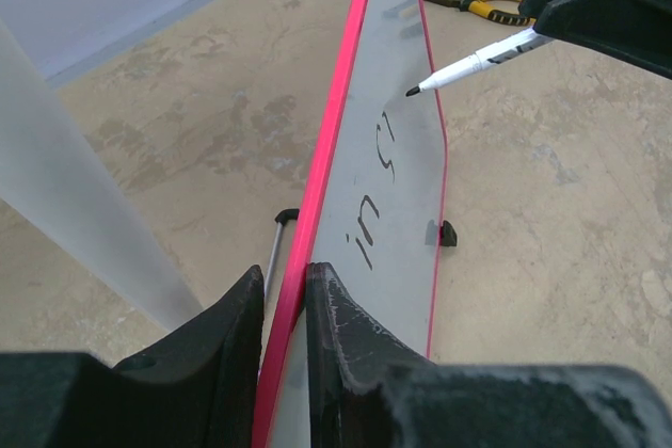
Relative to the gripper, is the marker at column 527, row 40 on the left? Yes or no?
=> no
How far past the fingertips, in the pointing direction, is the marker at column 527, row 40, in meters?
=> The marker at column 527, row 40 lies ahead of the gripper tips, along the gripper axis, by 0.102 meters.
